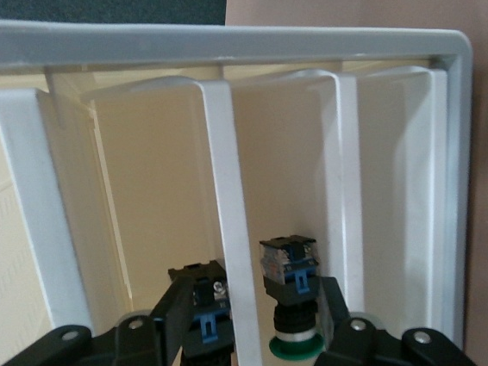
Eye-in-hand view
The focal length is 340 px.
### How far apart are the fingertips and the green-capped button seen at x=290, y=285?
about 59 mm

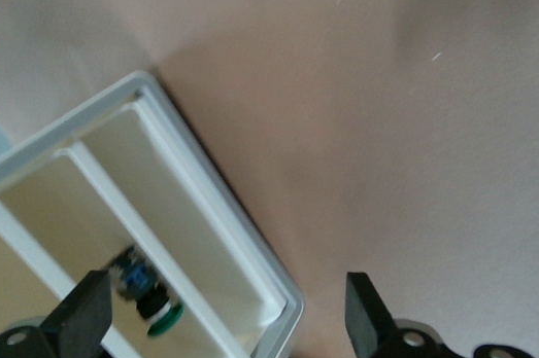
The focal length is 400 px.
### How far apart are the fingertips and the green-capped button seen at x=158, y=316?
about 221 mm

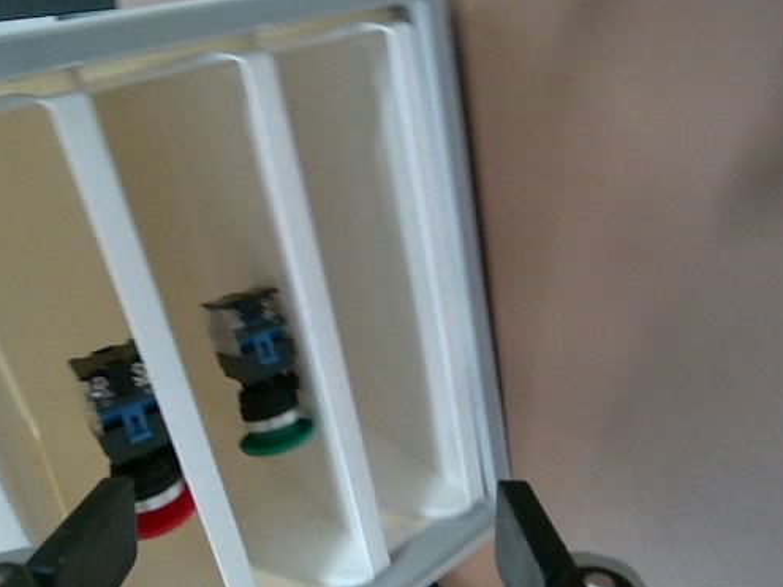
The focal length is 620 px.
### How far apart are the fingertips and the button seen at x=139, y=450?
about 114 mm

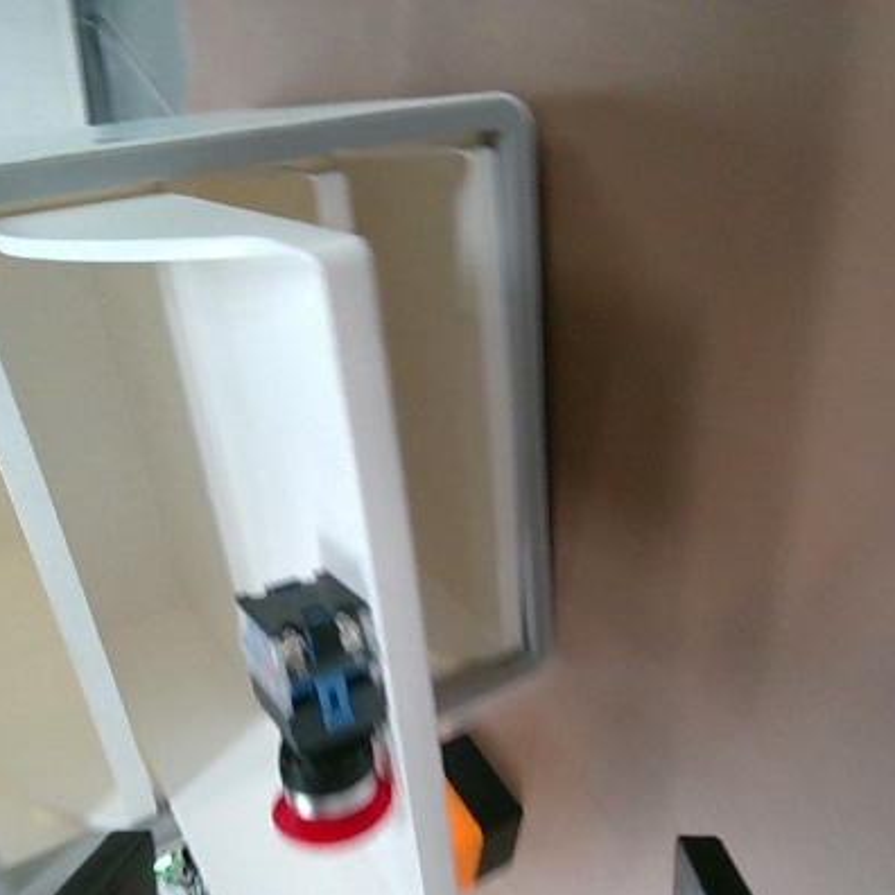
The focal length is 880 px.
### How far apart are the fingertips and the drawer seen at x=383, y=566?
about 77 mm

